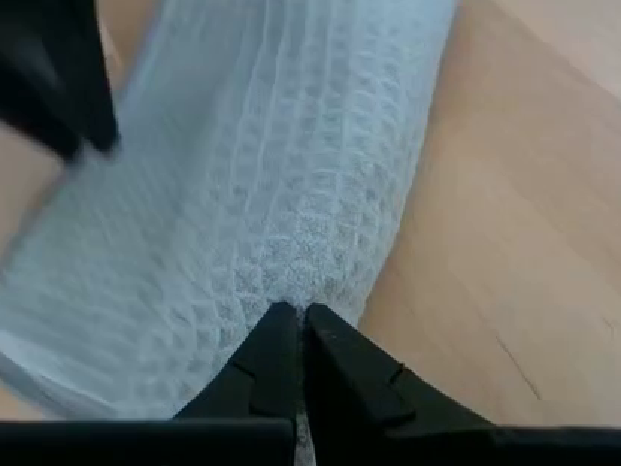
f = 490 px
Relative to the camera, the spot at 379,353 sits at a depth of 78 mm.
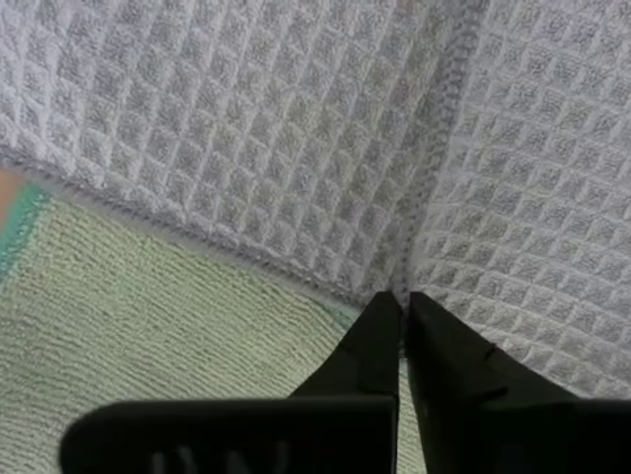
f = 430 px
Relative to the camera, the spot at 585,54 sits at a depth of 93 mm.
